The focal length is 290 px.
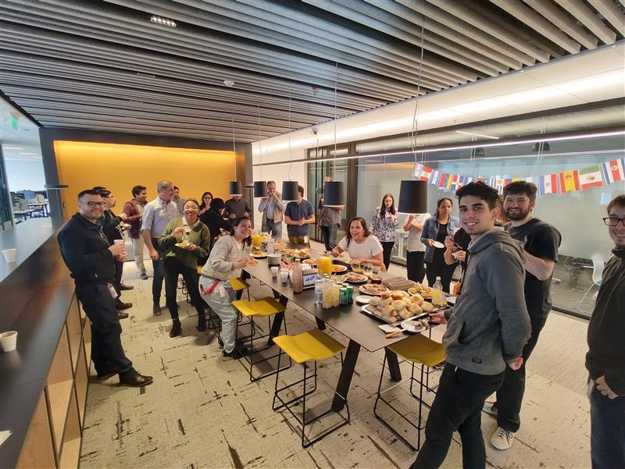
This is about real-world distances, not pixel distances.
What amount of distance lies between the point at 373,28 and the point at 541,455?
348cm

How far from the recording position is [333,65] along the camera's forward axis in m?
2.96

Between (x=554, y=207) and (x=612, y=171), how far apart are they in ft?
2.61

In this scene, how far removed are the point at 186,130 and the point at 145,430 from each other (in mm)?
5721

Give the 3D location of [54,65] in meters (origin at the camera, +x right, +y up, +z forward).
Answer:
(-2.55, 1.67, 2.84)

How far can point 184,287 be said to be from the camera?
528cm

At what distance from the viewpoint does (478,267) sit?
59.2 inches

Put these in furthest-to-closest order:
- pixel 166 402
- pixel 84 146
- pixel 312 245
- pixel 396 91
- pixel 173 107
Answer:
pixel 312 245, pixel 84 146, pixel 173 107, pixel 396 91, pixel 166 402

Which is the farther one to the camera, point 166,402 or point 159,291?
point 159,291

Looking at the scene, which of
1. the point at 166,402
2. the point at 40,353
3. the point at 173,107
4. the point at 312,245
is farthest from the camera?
the point at 312,245

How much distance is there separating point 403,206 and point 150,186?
6805 mm

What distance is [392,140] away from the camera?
6820mm

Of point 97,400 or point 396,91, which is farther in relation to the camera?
point 396,91

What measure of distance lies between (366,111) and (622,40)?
2.85 meters

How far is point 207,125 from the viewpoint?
5.75m

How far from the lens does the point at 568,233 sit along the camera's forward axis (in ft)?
14.2

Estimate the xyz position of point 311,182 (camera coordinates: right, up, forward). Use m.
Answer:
(-0.04, 1.77, 9.74)

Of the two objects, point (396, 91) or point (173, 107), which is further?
point (173, 107)

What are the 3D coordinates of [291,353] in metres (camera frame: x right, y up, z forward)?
(-0.16, -0.90, 2.17)

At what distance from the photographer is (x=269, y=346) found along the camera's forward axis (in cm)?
349

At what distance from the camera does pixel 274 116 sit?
5.03m

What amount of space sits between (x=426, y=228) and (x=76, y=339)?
13.3ft

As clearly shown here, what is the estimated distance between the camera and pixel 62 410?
1831 millimetres
